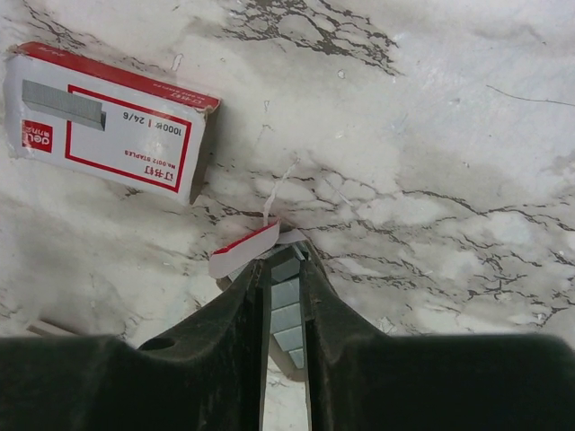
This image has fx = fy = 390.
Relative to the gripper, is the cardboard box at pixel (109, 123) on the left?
Yes.
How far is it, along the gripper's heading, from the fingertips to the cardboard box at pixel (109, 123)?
Around 3.0 centimeters forward.
